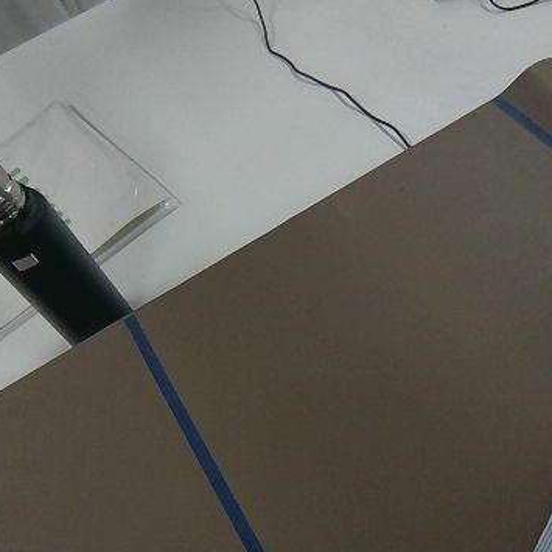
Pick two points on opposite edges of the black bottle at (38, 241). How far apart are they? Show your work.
Real size ~ 6.7 cm
Edges: (3, 275), (61, 221)
Size in pixels = sqrt((61 - 3)**2 + (275 - 221)**2) = 79 px
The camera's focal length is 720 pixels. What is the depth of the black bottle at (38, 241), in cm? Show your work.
Depth = focal length * real size / size in pixels = 720 * 6.7 / 79 = 61.1 cm
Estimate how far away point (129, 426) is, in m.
0.572
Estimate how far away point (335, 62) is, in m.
0.933
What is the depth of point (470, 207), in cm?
63.0
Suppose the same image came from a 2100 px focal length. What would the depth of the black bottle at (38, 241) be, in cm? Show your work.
Depth = focal length * real size / size in pixels = 2100 * 6.7 / 79 = 178.1 cm
